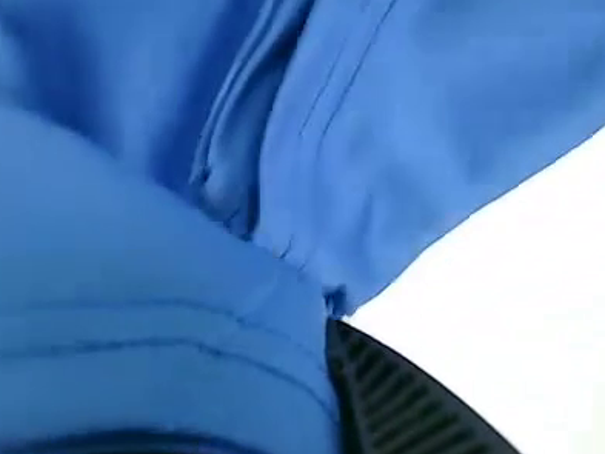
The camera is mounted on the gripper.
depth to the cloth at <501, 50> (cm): 16.9
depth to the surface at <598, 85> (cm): 17.2
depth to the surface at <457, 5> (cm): 16.5
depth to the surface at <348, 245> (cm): 18.4
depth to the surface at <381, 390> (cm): 10.5
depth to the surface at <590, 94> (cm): 17.3
